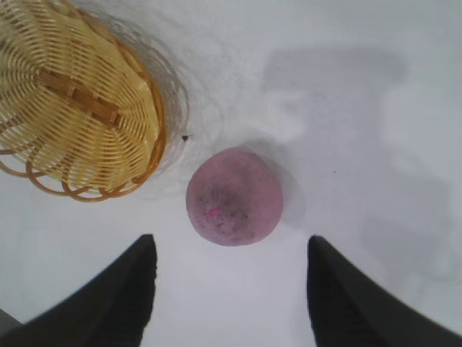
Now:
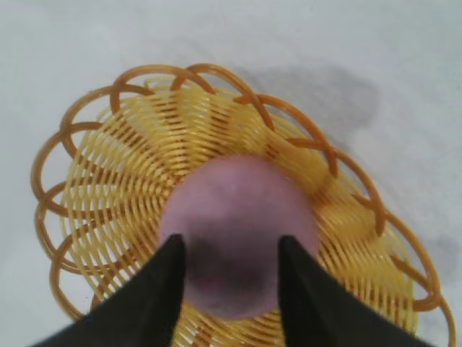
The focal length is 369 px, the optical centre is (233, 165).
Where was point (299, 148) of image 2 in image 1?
[72, 20]
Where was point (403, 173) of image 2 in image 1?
[165, 34]
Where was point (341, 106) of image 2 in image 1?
[122, 0]
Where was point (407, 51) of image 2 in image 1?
out of view
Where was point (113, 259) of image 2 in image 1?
[7, 120]
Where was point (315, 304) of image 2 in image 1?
on the gripper
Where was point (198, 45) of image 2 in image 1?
out of view
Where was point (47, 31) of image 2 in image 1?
out of view
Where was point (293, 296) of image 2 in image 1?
on the gripper
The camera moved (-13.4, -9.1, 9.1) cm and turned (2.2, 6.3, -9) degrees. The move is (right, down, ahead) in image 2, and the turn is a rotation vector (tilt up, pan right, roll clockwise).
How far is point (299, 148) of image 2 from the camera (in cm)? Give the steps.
Match in image 1: (72, 20)
Lens distortion: small
Corrected for the turn = (72, 20) rotated by (-2.2, -6.3, 9) degrees = (49, 2)
Parallax in x = 49 − 299 = -250 px
Pixels from centre = 49 − 233 = -184 px
Depth = (focal length × move right − pixels from centre × move ahead) ÷ parallax = (369 × (-13.4) − (-184) × 9.1) ÷ (-250) = (-4944.6 − (-1674.4)) ÷ (-250) = -3270.2 ÷ (-250) = 13.1 cm
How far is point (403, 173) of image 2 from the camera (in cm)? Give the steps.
Match in image 1: (165, 34)
Lens distortion: small
Corrected for the turn = (165, 34) rotated by (-2.2, -6.3, 9) degrees = (144, 35)
Parallax in x = 144 − 403 = -259 px
Pixels from centre = 144 − 233 = -89 px
Depth = (focal length × move right − pixels from centre × move ahead) ÷ parallax = (369 × (-13.4) − (-89) × 9.1) ÷ (-259) = (-4944.6 − (-809.9)) ÷ (-259) = -4134.7 ÷ (-259) = 16.0 cm
